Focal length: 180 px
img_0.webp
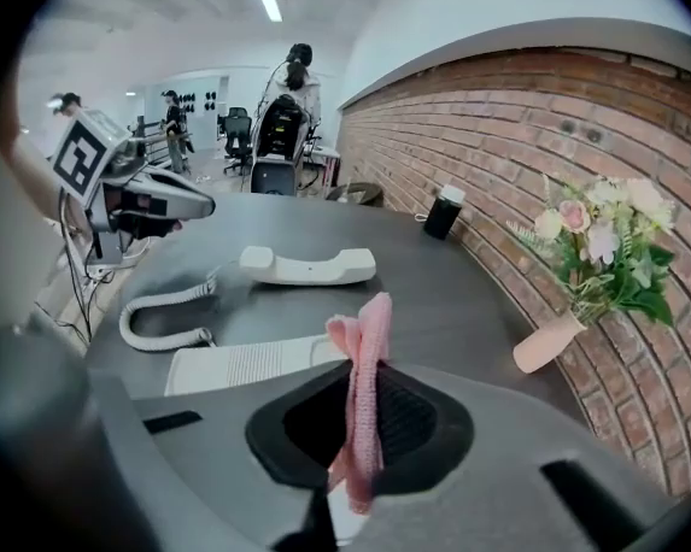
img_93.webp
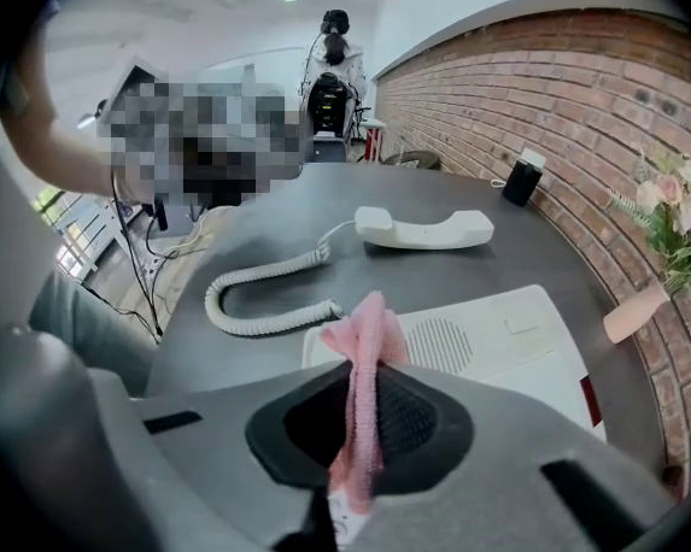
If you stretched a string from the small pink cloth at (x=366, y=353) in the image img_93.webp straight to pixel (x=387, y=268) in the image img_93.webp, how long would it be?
13.4 cm
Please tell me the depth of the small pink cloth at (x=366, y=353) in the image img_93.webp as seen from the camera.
10.0 cm
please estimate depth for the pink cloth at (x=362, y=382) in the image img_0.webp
9.4 cm
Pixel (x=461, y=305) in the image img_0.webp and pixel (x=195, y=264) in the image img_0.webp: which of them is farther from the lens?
pixel (x=461, y=305) in the image img_0.webp
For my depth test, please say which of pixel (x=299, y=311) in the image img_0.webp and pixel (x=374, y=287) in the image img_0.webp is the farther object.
pixel (x=374, y=287) in the image img_0.webp
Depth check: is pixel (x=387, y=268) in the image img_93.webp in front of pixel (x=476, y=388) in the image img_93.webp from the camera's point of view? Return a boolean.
false
